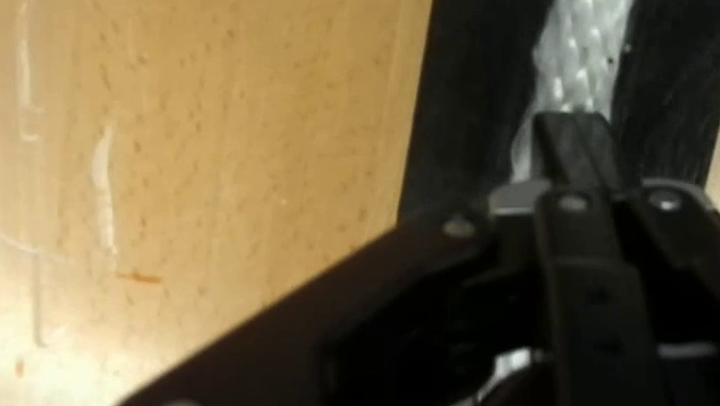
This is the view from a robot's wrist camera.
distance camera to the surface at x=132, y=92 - 227 mm
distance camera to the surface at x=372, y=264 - 110 mm
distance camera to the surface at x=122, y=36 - 223 mm
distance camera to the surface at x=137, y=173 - 233 mm
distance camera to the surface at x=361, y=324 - 98 mm
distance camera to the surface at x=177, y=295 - 242 mm
